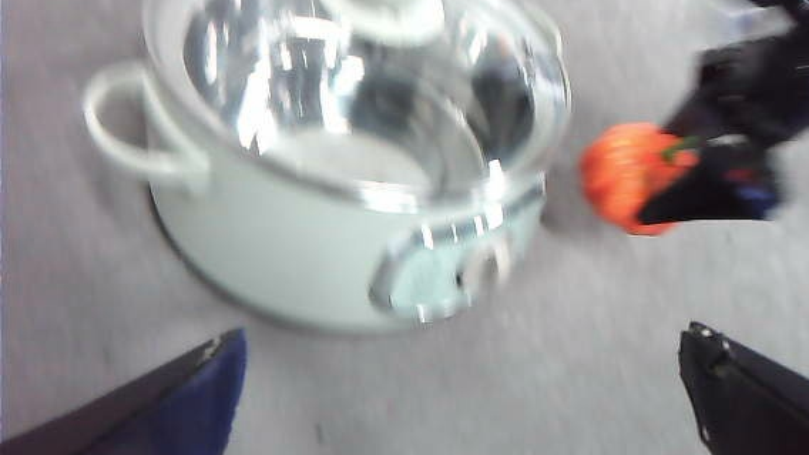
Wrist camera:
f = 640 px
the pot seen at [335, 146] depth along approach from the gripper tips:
37.6 cm
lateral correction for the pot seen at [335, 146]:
left
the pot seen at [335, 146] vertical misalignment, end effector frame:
down 5.4 cm
